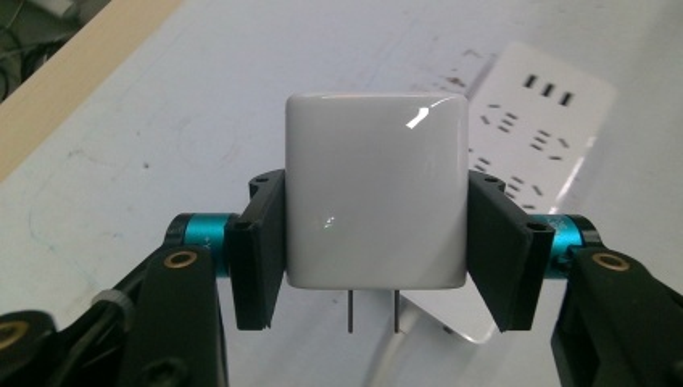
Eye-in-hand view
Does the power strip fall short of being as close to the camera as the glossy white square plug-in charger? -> yes
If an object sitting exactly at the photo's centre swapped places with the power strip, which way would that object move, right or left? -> right
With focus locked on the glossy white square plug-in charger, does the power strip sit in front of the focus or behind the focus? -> behind the focus
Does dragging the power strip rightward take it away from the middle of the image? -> yes
